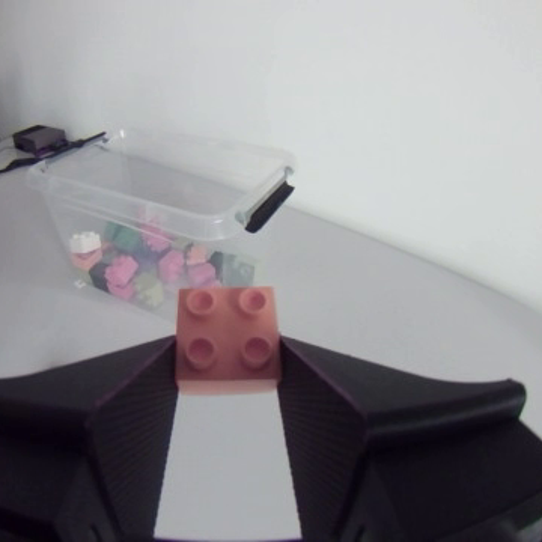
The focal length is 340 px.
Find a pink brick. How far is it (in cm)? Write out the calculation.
Position in the image: (228, 336)
Edges: (228, 288), (228, 392)
Size in the image = 392 - 288 = 104 px
Actual size ≈ 3.4 cm
Depth = focal length * actual size / size in the image = 340 * 3.4 / 104 = 11.1 cm
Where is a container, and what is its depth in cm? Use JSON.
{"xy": [134, 208], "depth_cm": 28.1}
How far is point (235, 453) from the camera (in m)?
0.273
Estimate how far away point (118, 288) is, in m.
0.415
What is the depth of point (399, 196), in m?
0.514
